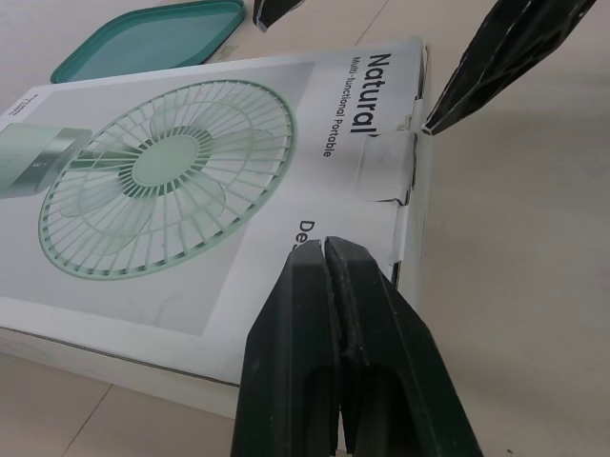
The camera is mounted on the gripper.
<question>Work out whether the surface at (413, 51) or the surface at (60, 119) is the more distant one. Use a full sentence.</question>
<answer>Checking the surface at (413, 51) against the surface at (60, 119), the farther from the camera turns out to be the surface at (60, 119).</answer>
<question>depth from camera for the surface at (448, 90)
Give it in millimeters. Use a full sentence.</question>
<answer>The camera sees the surface at (448, 90) at a depth of 102 mm.</answer>
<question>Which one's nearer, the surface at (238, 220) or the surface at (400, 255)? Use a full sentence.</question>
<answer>Between the surface at (238, 220) and the surface at (400, 255), the one closer to the camera is the surface at (400, 255).</answer>
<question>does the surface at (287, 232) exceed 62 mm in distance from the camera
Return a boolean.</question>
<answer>true</answer>
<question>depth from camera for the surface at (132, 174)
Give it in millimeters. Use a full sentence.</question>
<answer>Relative to the camera, the surface at (132, 174) sits at a depth of 153 mm.</answer>
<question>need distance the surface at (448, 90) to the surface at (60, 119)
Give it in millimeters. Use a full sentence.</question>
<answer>The Euclidean distance from the surface at (448, 90) to the surface at (60, 119) measures 198 mm.</answer>
